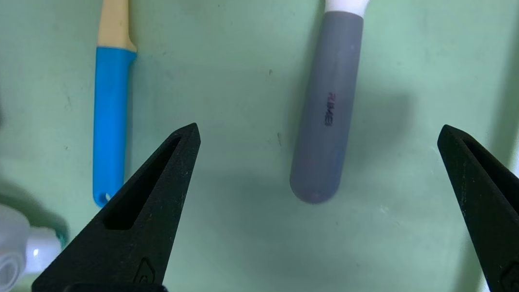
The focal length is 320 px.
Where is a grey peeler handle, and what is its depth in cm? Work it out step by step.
Position in the image: (328, 109)
Endpoints: (310, 203), (345, 12)
Size in pixels = √((345 - 310)² + (203 - 12)²) = 194 px
True size ≈ 8.9 cm
Distance from the camera = focal length · true size / size in pixels = 320 · 8.9 / 194 = 14.7 cm
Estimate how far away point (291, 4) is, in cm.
15.0
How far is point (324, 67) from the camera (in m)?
0.143
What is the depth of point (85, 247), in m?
0.072
